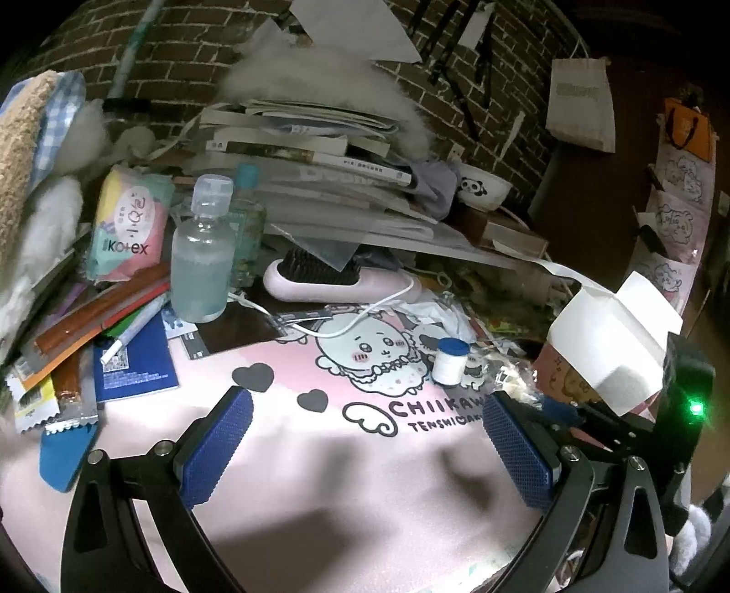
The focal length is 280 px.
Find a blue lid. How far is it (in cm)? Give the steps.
Pixel: (454, 346)
Edges: (437, 342), (469, 350)
Apparent size = sqrt((469 - 437)^2 + (350 - 342)^2) = 33 px
True size ≈ 3.0 cm
Distance from the camera = focal length * true size / apparent size = 280 * 3.0 / 33 = 25.5 cm
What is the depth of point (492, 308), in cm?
43.1
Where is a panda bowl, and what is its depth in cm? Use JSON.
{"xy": [484, 189], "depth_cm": 37.2}
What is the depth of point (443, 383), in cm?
24.0
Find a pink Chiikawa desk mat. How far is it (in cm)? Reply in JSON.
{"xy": [320, 479], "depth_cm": 13.3}
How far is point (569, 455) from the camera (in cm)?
6.1
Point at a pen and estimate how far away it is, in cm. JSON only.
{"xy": [137, 326], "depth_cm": 14.8}
